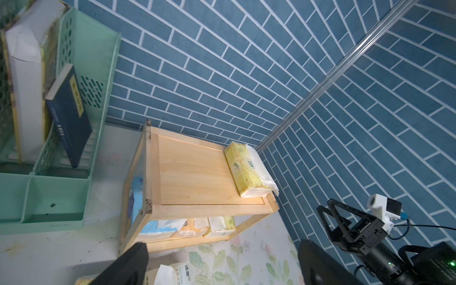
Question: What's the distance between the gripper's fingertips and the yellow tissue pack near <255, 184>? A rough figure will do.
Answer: 0.26m

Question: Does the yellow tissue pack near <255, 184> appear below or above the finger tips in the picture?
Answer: above

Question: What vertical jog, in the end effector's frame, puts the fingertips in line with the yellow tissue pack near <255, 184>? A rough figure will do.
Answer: down 0.13m

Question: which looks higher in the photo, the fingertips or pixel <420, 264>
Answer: the fingertips

